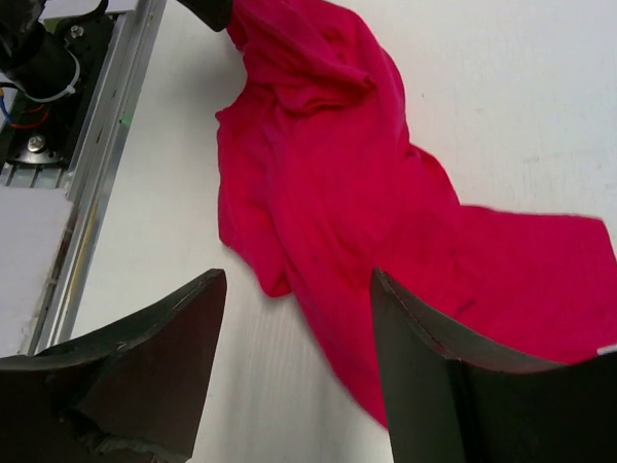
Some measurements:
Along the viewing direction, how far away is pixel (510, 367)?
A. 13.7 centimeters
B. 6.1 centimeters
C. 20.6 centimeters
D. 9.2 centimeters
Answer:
B
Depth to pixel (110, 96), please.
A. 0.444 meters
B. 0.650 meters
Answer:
A
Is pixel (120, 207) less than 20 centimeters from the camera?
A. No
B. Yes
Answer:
A
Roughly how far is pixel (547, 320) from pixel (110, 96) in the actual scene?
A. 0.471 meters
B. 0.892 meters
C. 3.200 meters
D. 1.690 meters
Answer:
A
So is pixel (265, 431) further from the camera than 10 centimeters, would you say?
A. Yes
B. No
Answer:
A
